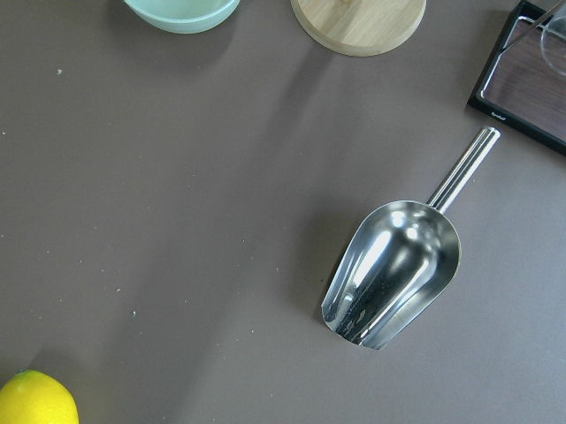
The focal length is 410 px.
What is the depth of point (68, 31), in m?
0.424
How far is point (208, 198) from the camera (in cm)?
40.9
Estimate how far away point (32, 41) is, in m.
0.420
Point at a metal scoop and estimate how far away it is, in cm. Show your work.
Position in the image: (393, 269)
Edge pixels: (387, 204), (455, 272)
Apparent size = √((455 − 387)² + (272 − 204)²) = 96 px
Physical size ≈ 8.8 cm
Depth = focal length × physical size ÷ apparent size = 410 × 8.8 ÷ 96 = 37.6 cm
